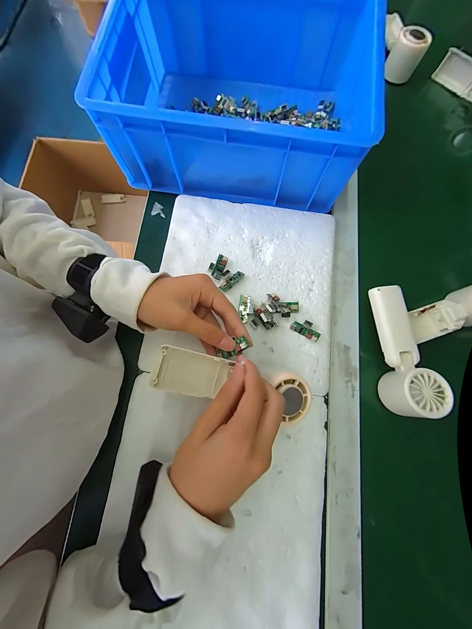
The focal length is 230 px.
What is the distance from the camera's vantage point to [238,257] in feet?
1.107

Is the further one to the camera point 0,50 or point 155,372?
point 0,50

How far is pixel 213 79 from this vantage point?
41.8 centimetres

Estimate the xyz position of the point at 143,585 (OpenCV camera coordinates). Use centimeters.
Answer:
(-6.8, 20.1, 17.0)

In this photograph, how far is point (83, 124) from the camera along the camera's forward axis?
164.6cm

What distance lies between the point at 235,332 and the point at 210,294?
5.1 cm

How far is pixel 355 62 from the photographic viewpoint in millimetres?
362

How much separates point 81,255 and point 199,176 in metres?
0.199

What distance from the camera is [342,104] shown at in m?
0.408

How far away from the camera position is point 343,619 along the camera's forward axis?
251mm

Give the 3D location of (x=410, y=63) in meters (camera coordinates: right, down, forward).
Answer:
(0.312, -0.449, 0.410)

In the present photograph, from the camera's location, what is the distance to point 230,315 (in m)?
0.256

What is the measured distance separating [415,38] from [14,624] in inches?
34.41

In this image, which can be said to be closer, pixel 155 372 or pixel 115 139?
pixel 155 372

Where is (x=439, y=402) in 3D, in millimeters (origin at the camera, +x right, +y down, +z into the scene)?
(229, 99, 259)

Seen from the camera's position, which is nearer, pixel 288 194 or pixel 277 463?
pixel 277 463

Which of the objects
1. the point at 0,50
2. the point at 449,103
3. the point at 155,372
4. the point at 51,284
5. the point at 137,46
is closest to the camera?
the point at 155,372

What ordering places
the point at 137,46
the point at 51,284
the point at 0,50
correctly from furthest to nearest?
the point at 0,50 > the point at 137,46 > the point at 51,284

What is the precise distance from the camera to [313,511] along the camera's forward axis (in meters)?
0.268

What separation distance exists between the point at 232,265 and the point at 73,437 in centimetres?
26.6

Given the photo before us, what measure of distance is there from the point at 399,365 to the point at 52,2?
2760 millimetres

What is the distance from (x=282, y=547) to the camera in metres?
0.261

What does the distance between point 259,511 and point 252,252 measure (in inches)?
12.99
